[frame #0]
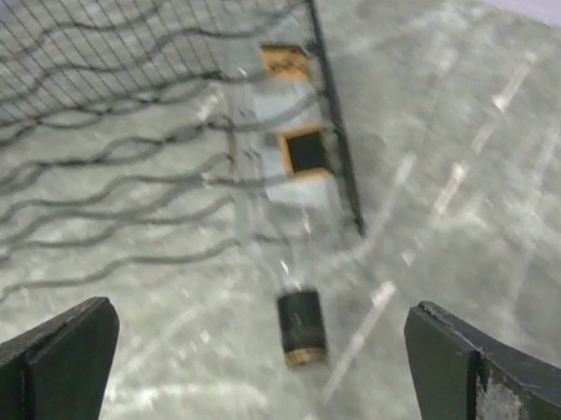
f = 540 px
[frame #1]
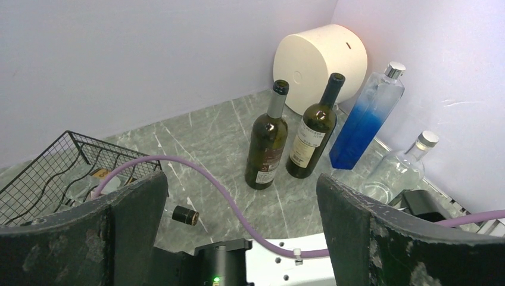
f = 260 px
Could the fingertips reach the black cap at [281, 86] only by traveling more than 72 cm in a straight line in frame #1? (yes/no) No.
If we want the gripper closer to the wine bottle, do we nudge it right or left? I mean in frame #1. right
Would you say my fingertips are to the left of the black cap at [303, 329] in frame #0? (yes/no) Yes.
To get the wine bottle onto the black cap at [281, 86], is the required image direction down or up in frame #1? up
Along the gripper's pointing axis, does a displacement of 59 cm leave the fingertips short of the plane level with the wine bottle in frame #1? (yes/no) No.
